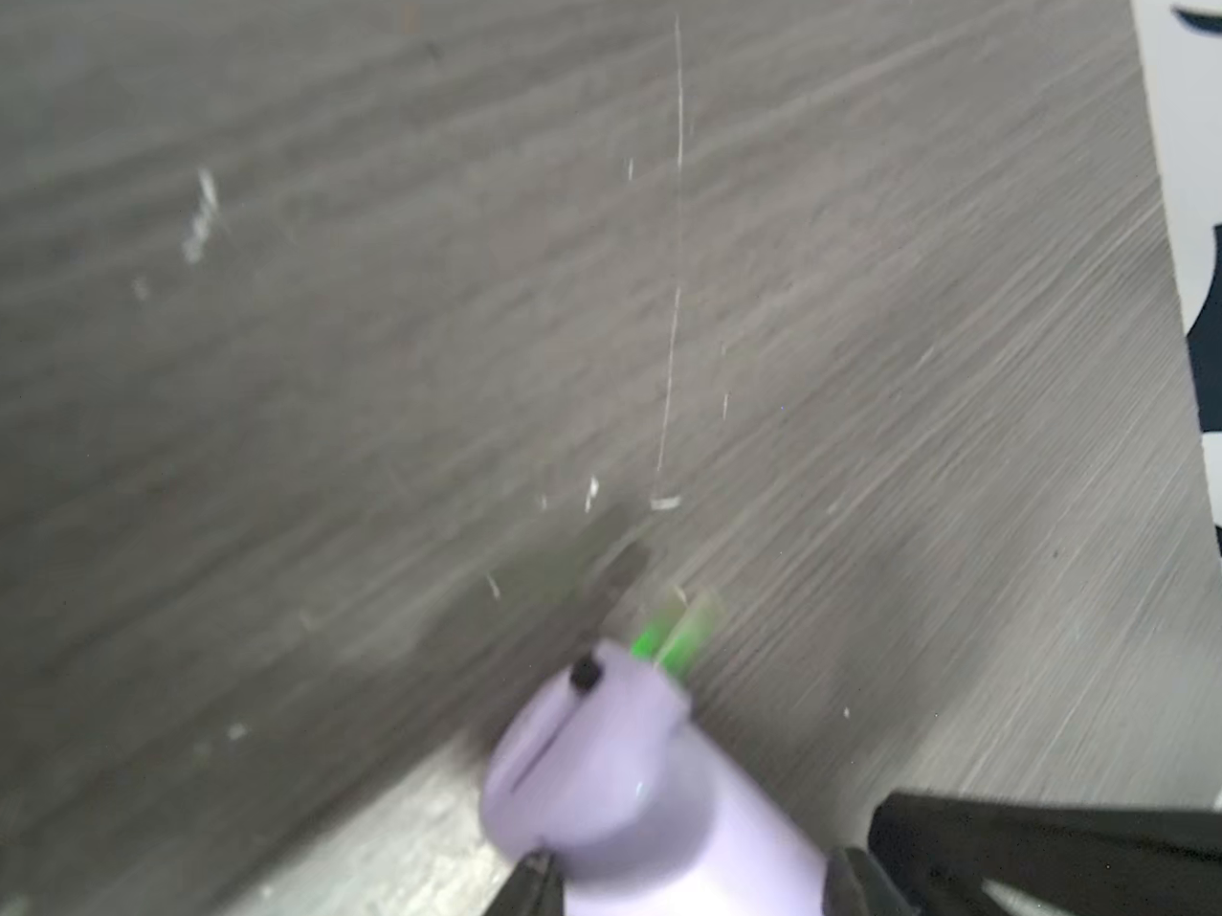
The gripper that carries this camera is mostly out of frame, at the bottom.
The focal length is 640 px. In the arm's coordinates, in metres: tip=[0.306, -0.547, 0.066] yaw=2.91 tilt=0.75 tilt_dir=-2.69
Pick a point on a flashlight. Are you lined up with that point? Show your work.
Flashlight: pixel (681, 868)
Going straight down, the gripper lands at: (667, 873)
Gap right in the picture ≈ 0.002 m
Gap up in the picture ≈ 0.000 m
Picture right, in the arm's axes = (cos(yaw), sin(yaw)) = (cos(2.91), sin(2.91)) = (-0.973, 0.230)
Picture up, in the arm's axes = (-sin(yaw), cos(yaw)) = (-0.230, -0.973)
Move = gap right × picture right + gap up × picture up = 0.002 × (-0.973, 0.230) + 0.000 × (-0.230, -0.973) = (-0.002, 0.000) m
Goal = tip + move = (0.306, -0.547) + (-0.002, 0.000) = (0.304, -0.547) m
Distance to move = √((-0.002)² + 0.000²) = 0.002 m
Lined up (within 0.02 m)? 0.002 < 0.02, so yes
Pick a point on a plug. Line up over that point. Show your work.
Plug: pixel (679, 811)
Going straight down, the gripper lands at: (667, 873)
Gap right in the picture ≈ 0.003 m
Gap up in the picture ≈ 0.007 m
Picture right, in the arm's axes = (cos(yaw), sin(yaw)) = (cos(2.91), sin(2.91)) = (-0.973, 0.230)
Picture up, in the arm's axes = (-sin(yaw), cos(yaw)) = (-0.230, -0.973)
Move = gap right × picture right + gap up × picture up = 0.003 × (-0.973, 0.230) + 0.007 × (-0.230, -0.973) = (-0.005, -0.006) m
Goal = tip + move = (0.306, -0.547) + (-0.005, -0.006) = (0.301, -0.553) m
Distance to move = √((-0.005)² + (-0.006)²) = 0.008 m
Lined up before the move (within 0.02 m)? 0.008 < 0.02, so yes
